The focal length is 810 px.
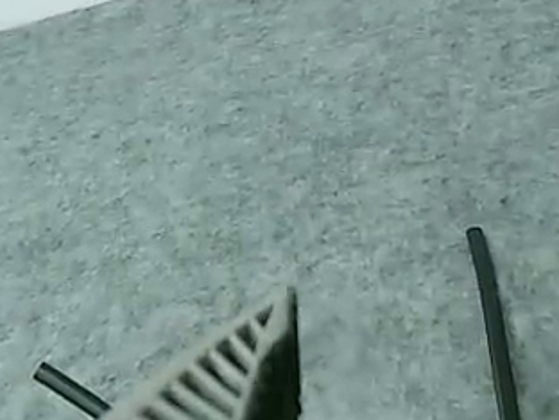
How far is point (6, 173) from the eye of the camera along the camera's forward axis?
38.6 centimetres

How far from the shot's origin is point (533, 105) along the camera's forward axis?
0.295m

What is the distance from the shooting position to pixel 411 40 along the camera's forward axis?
0.352 metres

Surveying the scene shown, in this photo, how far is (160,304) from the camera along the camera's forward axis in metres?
0.292

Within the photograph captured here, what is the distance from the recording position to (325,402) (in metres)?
0.239

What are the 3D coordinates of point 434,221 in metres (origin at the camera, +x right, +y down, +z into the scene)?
(0.053, 0.004, 0.273)

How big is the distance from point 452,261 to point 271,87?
140mm

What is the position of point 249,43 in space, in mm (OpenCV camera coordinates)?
(-14, -81, 394)

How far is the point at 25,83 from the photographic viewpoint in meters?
0.439

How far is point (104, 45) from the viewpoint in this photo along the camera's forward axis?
44.1 centimetres

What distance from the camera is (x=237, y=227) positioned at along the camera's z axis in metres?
0.306

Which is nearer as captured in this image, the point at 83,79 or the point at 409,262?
the point at 409,262

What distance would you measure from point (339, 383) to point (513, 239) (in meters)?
0.072

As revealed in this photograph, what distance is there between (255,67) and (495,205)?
153mm

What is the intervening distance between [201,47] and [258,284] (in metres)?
0.167

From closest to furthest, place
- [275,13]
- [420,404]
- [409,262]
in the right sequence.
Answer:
1. [420,404]
2. [409,262]
3. [275,13]

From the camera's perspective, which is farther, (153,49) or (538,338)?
(153,49)

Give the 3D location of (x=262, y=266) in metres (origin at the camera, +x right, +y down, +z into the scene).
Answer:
(-0.006, 0.020, 0.287)

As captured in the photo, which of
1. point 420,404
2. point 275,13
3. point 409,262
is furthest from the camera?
point 275,13

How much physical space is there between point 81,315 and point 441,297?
132mm

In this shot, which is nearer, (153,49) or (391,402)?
(391,402)

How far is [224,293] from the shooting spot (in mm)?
285

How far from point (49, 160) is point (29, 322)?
0.314 feet
